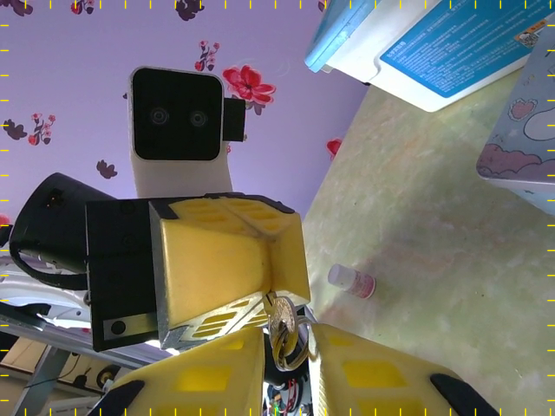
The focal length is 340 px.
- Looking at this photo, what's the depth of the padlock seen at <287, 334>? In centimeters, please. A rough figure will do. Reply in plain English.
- The camera is 9 cm from the padlock seen at <287, 334>.
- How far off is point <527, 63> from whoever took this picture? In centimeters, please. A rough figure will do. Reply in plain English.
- The camera is 23 cm from point <527, 63>.
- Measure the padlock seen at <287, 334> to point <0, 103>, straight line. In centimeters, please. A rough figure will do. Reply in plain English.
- It's about 81 cm.
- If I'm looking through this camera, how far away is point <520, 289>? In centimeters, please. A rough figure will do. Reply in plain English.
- Point <520, 289> sits about 24 cm away.
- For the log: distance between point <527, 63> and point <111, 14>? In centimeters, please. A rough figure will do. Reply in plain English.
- I get 72 cm.
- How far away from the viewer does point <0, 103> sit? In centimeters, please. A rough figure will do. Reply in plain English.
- It's roughly 65 cm from the lens.
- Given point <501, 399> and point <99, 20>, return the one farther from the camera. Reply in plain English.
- That's point <99, 20>.
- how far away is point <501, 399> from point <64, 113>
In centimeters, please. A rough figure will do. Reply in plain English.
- It comes to 80 cm.
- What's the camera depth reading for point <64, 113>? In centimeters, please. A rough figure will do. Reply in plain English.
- Its depth is about 67 cm.
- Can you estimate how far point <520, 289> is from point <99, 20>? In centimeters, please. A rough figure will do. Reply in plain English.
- Around 80 cm, point to point.
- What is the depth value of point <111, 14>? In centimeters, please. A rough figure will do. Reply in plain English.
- I'd say 66 cm.
